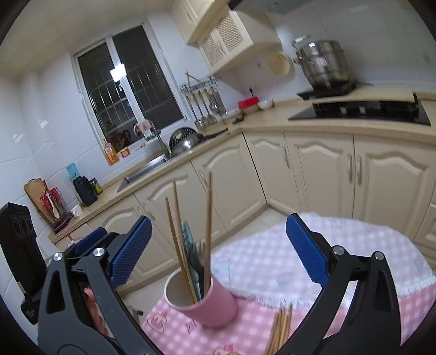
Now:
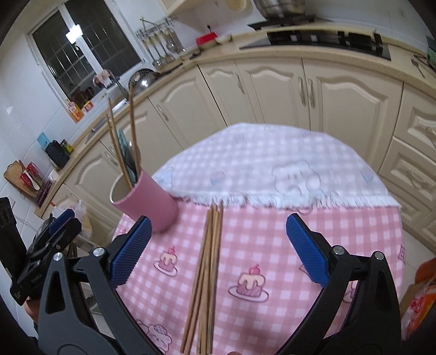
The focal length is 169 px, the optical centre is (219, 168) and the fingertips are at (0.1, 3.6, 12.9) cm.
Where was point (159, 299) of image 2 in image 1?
out of view
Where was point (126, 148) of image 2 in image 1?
[192, 246]
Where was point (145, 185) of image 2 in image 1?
[213, 294]
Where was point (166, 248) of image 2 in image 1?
[222, 344]
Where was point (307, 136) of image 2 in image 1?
[371, 231]
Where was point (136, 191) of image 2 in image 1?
[206, 301]
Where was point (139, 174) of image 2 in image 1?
[210, 283]
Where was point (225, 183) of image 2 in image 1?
[294, 285]
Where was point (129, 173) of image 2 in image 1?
[193, 275]
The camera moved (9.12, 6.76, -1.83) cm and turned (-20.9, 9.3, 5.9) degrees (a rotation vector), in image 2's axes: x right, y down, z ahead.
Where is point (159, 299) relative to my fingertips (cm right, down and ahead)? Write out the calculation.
Same point in image 1: out of view, so can't triangulate
Estimated depth ≈ 20.0 cm
Right of the camera ≈ -9.8 cm
Down from the camera ≈ 21.3 cm
Offset = (right, down, depth) − fingertips = (-9.8, 21.3, 20.0) − (0.1, 3.6, 12.9) = (-9.9, 17.7, 7.1) cm
Would the fingertips close on that exact spot? no
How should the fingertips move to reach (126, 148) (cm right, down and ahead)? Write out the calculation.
Same point in image 1: (192, 246)
Lens distortion: too large to triangulate
Estimated depth ≈ 25.6 cm
Right of the camera ≈ -16.0 cm
Down from the camera ≈ -3.4 cm
Offset = (right, down, depth) − fingertips = (-16.0, -3.4, 25.6) − (0.1, 3.6, 12.9) = (-16.1, -7.0, 12.7) cm
Would the fingertips close on that exact spot? no
